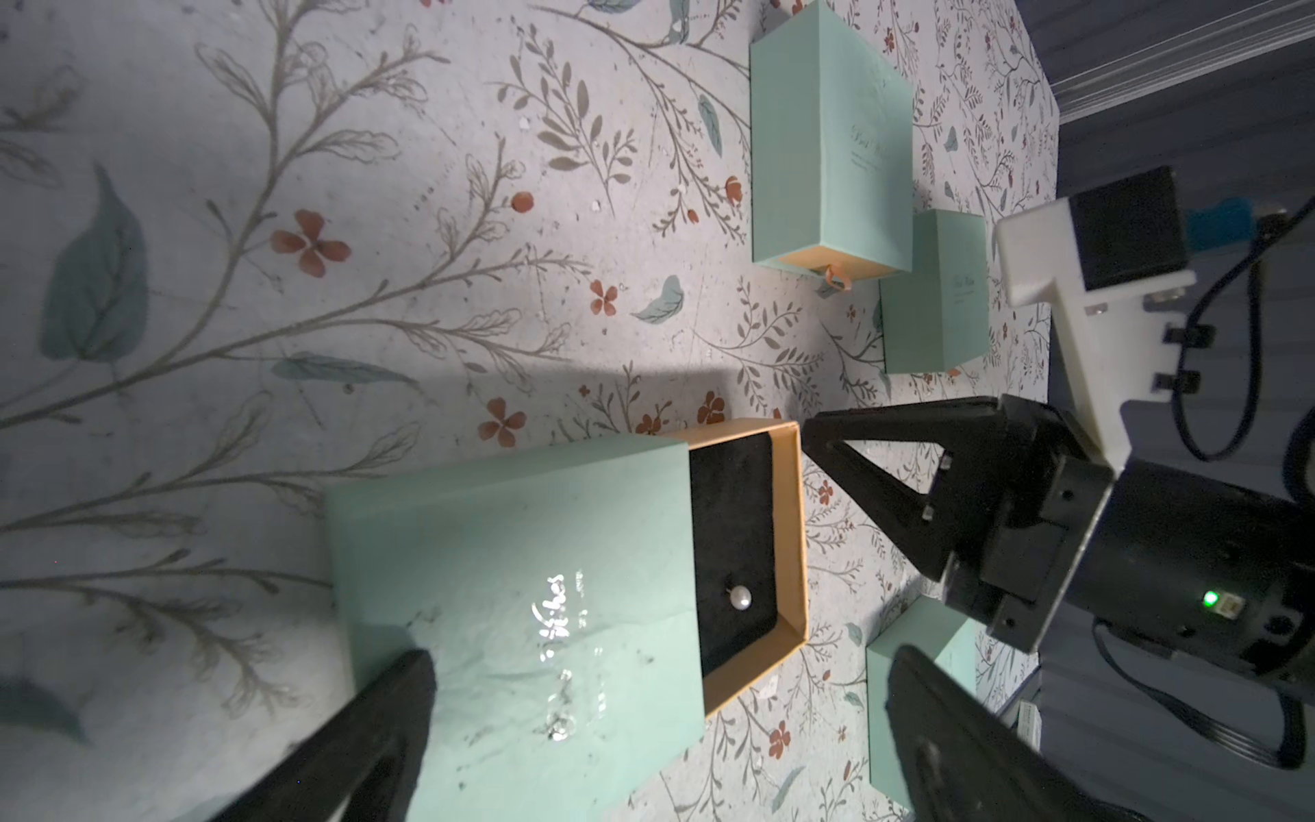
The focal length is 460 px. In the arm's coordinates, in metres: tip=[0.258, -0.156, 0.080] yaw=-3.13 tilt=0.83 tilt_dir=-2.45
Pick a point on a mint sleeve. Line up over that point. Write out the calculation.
Mint sleeve: at (512, 570)
Going straight down, the gripper lands at: (593, 632)
Offset right in the picture ≈ -0.021 m
Offset up in the picture ≈ 0.018 m
Picture right, in the arm's axes = (cos(yaw), sin(yaw)) = (cos(-3.13), sin(-3.13)) = (-1.000, -0.012)
Picture up, in the arm's axes = (-sin(yaw), cos(yaw)) = (0.012, -1.000)
Move = offset right × picture right + offset up × picture up = -0.021 × (-1.000, -0.012) + 0.018 × (0.012, -1.000) = (0.021, -0.018) m
Goal = tip + move = (0.258, -0.156) + (0.021, -0.018) = (0.279, -0.174) m
Distance to move = √(0.021² + (-0.018)²) = 0.028 m
Lined up already (within 0.02 m)? 0.028 ≥ 0.02, so no
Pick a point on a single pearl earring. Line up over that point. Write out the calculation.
Single pearl earring: at (742, 598)
Going straight down, the gripper lands at: (593, 632)
Offset right in the picture ≈ 0.074 m
Offset up in the picture ≈ -0.013 m (measured in the arm's xy plane; from this camera angle, the point appears above the landing spot)
Picture right, in the arm's axes = (cos(yaw), sin(yaw)) = (cos(-3.13), sin(-3.13)) = (-1.000, -0.012)
Picture up, in the arm's axes = (-sin(yaw), cos(yaw)) = (0.012, -1.000)
Move = offset right × picture right + offset up × picture up = 0.074 × (-1.000, -0.012) + (-0.013) × (0.012, -1.000) = (-0.074, 0.012) m
Goal = tip + move = (0.258, -0.156) + (-0.074, 0.012) = (0.184, -0.144) m
Distance to move = √((-0.074)² + 0.012²) = 0.075 m
Lined up already (within 0.02 m)? 0.075 ≥ 0.02, so no
